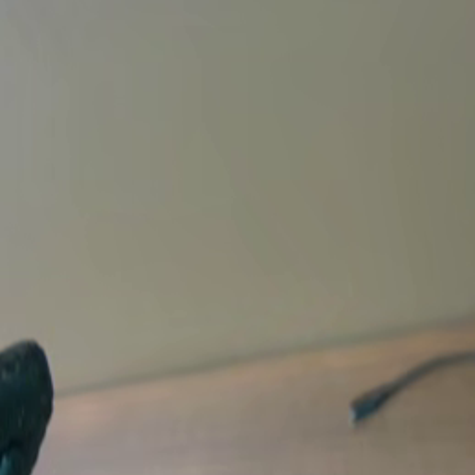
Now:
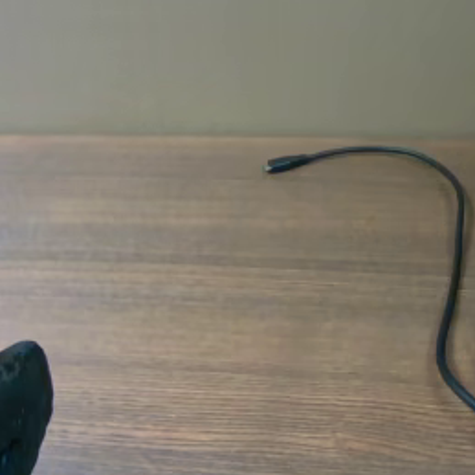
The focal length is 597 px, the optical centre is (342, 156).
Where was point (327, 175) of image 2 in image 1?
[417, 413]
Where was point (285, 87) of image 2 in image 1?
[345, 298]
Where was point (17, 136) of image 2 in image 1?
[91, 396]
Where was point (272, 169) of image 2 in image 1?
[357, 416]
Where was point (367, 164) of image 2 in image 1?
[458, 382]
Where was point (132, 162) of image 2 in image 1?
[209, 424]
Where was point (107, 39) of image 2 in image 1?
[148, 297]
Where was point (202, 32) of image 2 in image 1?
[242, 269]
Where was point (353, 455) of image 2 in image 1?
out of view
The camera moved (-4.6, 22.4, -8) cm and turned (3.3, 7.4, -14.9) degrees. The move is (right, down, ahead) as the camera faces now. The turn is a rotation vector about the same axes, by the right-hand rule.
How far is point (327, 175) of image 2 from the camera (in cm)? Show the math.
Same point in image 1: (417, 413)
Lens distortion: small
With the camera's turn undone = (417, 413) rotated by (-3.3, -7.4, 14.9) degrees = (267, 455)
Shift in y = 455 - 175 = 280 px
Pixels from centre = 455 - 156 = 299 px
Depth = (focal length · move down - pixels from centre · move ahead) / shift = (597 · 22.4 - 299 · (-8)) / 280 = (13372.8 - (-2392)) / 280 = 15764.8 / 280 = 56.3 cm
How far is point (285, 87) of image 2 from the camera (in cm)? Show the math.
Same point in image 1: (345, 298)
Lens distortion: small
With the camera's turn undone = (345, 298) rotated by (-3.3, -7.4, 14.9) degrees = (225, 322)
Shift in y = 322 - 87 = 235 px
Pixels from centre = 322 - 156 = 166 px
Depth = (focal length · move down - pixels from centre · move ahead) / shift = (597 · 22.4 - 166 · (-8)) / 235 = (13372.8 - (-1328)) / 235 = 14700.8 / 235 = 62.6 cm
